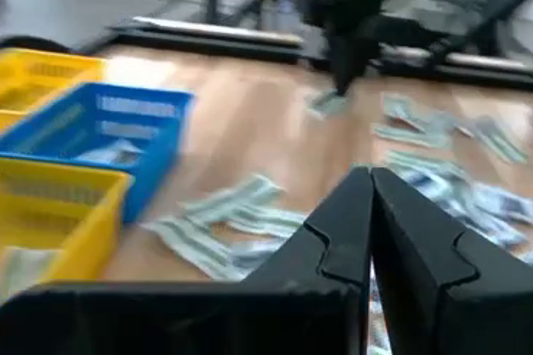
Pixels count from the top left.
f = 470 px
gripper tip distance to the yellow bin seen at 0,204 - 32.9 cm.
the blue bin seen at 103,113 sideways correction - Left 23.6 cm.
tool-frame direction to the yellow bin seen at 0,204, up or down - Down.
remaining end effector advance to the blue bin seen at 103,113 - 33.8 cm.
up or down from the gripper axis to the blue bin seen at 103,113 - Down.
